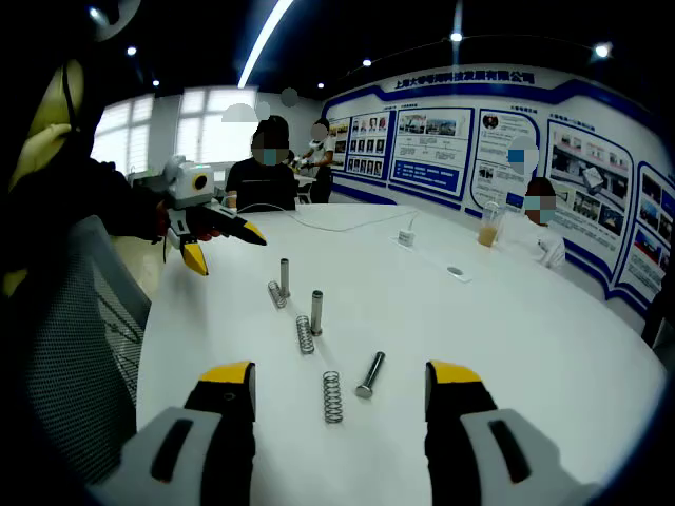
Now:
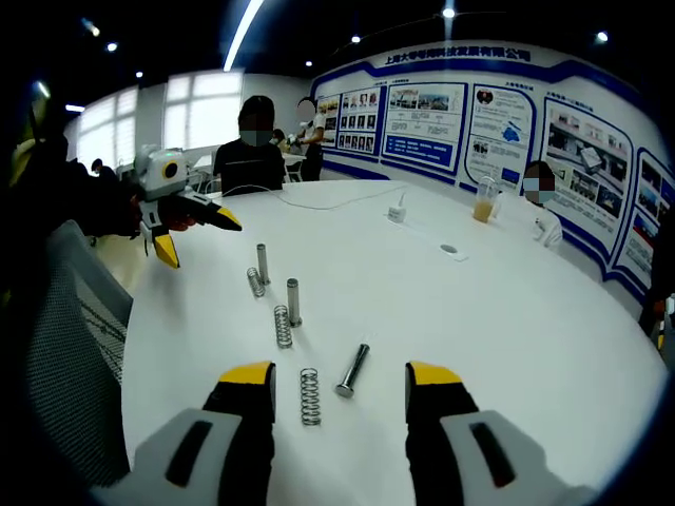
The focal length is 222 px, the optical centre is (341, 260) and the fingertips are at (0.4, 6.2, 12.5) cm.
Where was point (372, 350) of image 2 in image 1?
[386, 358]
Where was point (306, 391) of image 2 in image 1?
[328, 392]
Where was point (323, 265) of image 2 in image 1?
[339, 282]
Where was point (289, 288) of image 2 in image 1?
[314, 299]
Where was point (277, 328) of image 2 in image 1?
[300, 336]
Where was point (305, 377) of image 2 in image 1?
[327, 380]
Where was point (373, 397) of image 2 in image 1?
[390, 399]
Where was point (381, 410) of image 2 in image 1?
[397, 411]
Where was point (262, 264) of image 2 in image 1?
[284, 277]
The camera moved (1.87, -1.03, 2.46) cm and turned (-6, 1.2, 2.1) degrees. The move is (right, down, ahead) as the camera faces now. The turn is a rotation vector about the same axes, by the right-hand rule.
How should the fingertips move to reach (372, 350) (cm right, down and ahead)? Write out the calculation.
In image 1: (386, 358)
Lens distortion: too large to triangulate
Depth ≈ 21.7 cm
Right of the camera ≈ 3.2 cm
Down from the camera ≈ 9.5 cm
Offset = (right, down, depth) - fingertips = (3.2, 9.5, 21.7) - (0.4, 6.2, 12.5) = (2.8, 3.3, 9.2) cm
Is that point where the fingertips would close? no
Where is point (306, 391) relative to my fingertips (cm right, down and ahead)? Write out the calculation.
In image 1: (328, 392)
Lens distortion: large, but it mostly cancels out here
With the camera's turn undone = (328, 392) rotated by (6, -1.2, -2.1) degrees = (328, 363)
Disparity in y = 363 - 391 = -28 px
Pixels from centre = 363 - 260 = 103 px
Depth = (focal length · move down - pixels from centre · move ahead) / disparity = (222 · (-1.03) - 103 · 2.46) / (-28) = (-228.66 - 253.38) / (-28) = -482.04 / (-28) = 17.2 cm
Right of the camera ≈ -3.1 cm
Down from the camera ≈ 11.7 cm
Offset = (right, down, depth) - fingertips = (-3.1, 11.7, 17.2) - (0.4, 6.2, 12.5) = (-3.5, 5.5, 4.7) cm
Is that point where the fingertips would close? no
